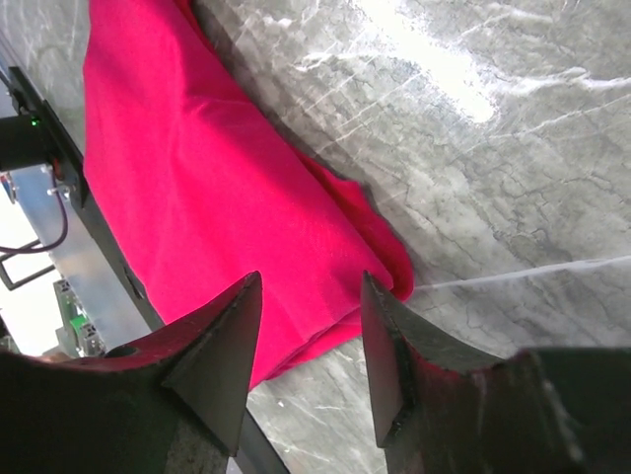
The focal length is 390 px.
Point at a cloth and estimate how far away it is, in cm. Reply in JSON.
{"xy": [217, 197], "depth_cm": 19.5}
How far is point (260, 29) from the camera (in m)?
0.183
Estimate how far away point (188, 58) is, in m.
0.179
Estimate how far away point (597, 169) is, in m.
0.111
